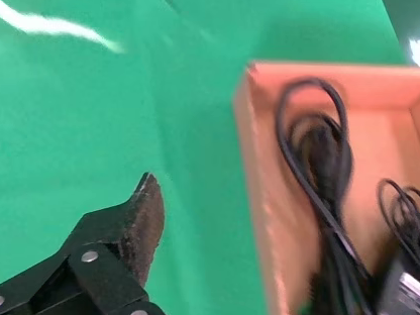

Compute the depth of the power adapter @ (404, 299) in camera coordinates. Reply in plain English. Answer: It's 0.291 metres away.
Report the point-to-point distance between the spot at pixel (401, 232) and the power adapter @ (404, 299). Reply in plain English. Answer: Around 0.058 metres, point to point.
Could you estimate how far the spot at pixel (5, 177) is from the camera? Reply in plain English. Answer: Around 0.294 metres.
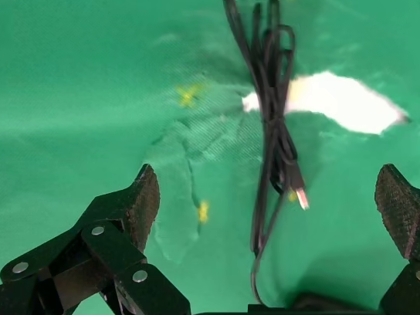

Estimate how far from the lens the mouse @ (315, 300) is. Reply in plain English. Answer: It's 0.223 metres away.
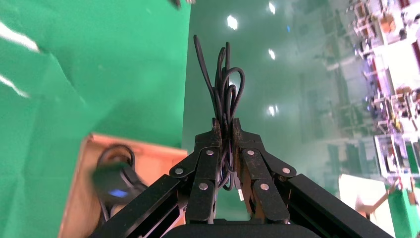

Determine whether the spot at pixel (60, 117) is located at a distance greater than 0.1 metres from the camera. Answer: yes
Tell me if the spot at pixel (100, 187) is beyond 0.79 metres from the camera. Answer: no
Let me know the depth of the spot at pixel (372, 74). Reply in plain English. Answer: Close to 3.600 metres.
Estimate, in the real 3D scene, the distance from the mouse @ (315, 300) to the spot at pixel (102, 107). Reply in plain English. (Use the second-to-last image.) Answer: Close to 0.187 metres.
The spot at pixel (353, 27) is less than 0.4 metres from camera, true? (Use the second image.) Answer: yes
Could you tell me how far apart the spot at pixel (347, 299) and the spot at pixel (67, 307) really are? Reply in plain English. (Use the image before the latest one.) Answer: Around 0.193 metres, point to point.
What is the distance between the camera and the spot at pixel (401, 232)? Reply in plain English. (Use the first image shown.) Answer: Roughly 0.330 metres.
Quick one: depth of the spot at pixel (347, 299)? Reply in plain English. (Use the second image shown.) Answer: Approximately 0.225 metres.
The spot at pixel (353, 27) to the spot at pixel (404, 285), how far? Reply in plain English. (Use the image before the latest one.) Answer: I'd say 0.174 metres.
